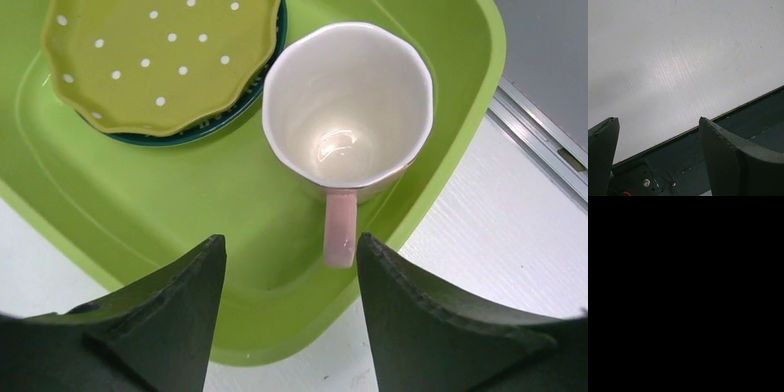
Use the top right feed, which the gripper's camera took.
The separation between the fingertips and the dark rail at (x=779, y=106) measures 12.9 in.
